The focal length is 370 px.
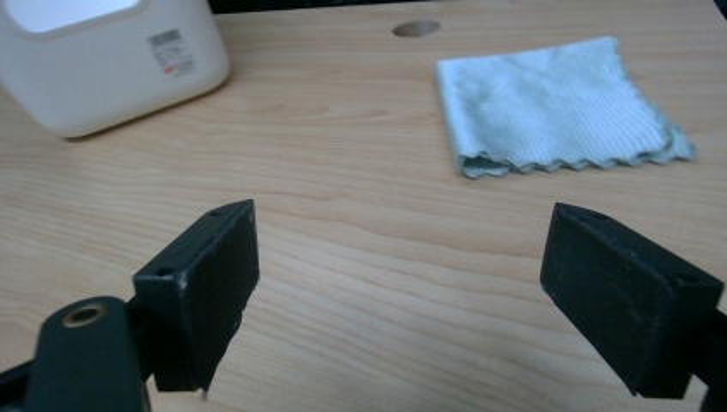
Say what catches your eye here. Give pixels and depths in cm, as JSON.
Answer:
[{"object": "bin", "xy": [103, 59], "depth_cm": 28.9}]

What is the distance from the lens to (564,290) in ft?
0.298

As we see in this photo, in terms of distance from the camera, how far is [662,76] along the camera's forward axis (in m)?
0.246

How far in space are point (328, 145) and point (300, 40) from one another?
22.2 centimetres

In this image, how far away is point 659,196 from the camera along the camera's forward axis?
175 mm

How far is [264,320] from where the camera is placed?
16.3 centimetres

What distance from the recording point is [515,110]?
0.756ft

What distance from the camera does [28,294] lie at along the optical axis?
0.197 meters

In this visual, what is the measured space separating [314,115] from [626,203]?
209 millimetres

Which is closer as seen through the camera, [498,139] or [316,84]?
[498,139]

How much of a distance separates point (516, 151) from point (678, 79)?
0.134m

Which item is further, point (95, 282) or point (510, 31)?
point (510, 31)

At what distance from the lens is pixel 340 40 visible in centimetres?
39.6

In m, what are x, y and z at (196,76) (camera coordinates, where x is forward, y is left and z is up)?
(0.326, 0.146, 0.115)

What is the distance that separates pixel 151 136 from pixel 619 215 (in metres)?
0.333

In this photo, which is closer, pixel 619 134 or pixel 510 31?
pixel 619 134

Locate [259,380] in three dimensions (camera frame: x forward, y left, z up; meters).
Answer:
(0.143, 0.040, -0.067)

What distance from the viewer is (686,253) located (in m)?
0.152
